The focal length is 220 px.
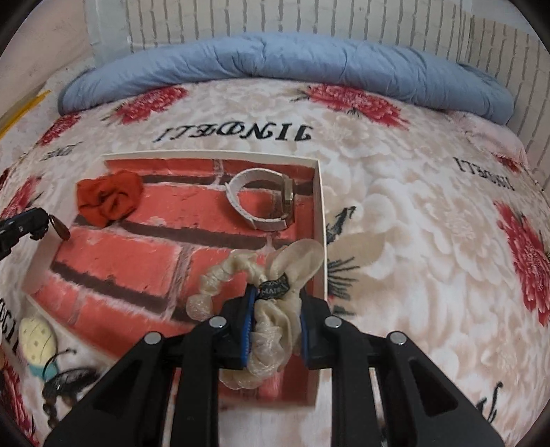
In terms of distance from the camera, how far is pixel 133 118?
0.410 meters

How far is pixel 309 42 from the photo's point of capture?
0.505 meters

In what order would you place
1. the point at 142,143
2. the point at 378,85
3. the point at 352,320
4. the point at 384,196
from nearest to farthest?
the point at 352,320
the point at 384,196
the point at 142,143
the point at 378,85

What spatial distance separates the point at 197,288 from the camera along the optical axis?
0.172 meters

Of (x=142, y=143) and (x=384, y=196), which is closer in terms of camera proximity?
(x=384, y=196)

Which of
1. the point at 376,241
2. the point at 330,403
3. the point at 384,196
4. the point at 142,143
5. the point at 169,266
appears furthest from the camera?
the point at 142,143

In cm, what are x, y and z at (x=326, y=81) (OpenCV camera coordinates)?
(15.3, -42.0, 52.8)

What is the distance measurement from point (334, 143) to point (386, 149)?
0.087 metres

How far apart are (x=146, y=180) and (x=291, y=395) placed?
294 millimetres

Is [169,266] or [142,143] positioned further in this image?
[142,143]

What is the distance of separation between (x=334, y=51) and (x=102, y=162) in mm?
667

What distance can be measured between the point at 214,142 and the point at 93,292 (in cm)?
26.5

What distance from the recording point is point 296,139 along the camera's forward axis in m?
0.321

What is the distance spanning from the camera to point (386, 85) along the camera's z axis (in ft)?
1.611

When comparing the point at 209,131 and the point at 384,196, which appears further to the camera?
the point at 209,131

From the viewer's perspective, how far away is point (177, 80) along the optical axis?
21.10 inches

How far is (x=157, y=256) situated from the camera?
18.7cm

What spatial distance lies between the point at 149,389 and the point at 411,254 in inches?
9.16

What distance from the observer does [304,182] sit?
0.253m

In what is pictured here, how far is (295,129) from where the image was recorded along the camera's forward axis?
337mm

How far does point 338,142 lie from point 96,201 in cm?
34.5

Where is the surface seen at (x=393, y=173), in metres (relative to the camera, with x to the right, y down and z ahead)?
(0.166, -0.071, 0.266)

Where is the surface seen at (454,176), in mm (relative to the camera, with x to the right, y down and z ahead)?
(327, -87, 286)
